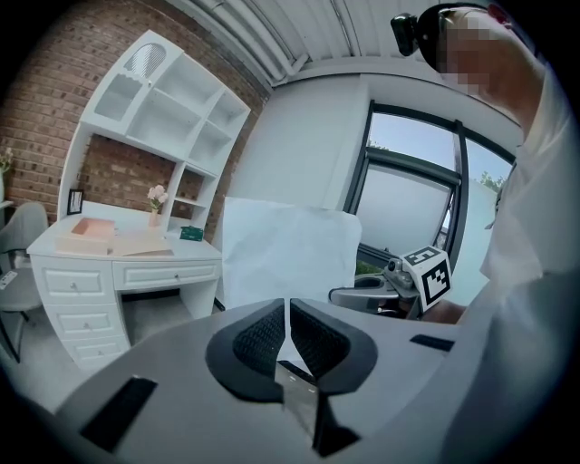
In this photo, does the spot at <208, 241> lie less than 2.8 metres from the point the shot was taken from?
yes

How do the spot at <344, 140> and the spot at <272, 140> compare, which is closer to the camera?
the spot at <344, 140>

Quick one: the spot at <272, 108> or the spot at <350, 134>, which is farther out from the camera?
the spot at <272, 108>

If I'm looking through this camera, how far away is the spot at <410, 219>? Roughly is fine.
0.90 metres

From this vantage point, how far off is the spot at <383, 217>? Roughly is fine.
1.00 metres

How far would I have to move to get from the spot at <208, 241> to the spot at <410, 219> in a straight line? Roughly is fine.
1.96 metres

